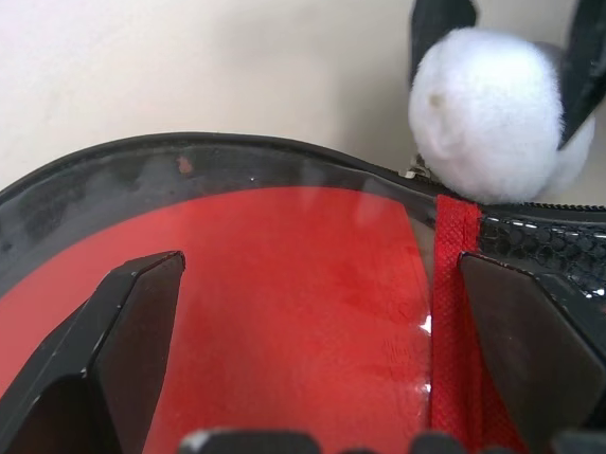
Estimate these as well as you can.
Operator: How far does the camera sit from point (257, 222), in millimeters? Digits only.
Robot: 130
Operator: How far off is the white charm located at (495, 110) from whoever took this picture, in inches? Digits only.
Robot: 4
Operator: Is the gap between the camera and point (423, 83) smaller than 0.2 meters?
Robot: Yes
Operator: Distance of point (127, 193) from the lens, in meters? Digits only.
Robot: 0.14
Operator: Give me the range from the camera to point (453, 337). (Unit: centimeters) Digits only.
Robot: 10
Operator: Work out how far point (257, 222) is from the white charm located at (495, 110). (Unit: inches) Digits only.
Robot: 3
